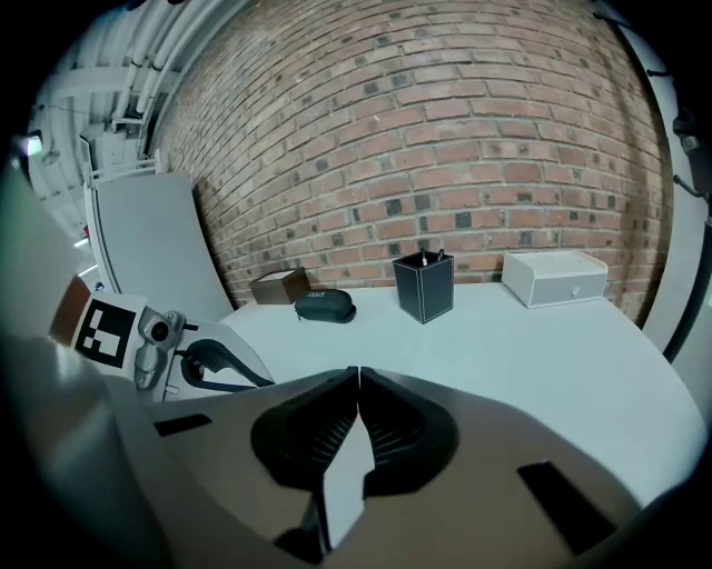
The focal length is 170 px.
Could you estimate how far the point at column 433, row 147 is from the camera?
The camera is 32.8 cm from the point at column 433, row 147.
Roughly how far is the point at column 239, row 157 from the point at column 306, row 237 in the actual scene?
Just about 47.6 cm.
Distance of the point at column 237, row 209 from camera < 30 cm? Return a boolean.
False
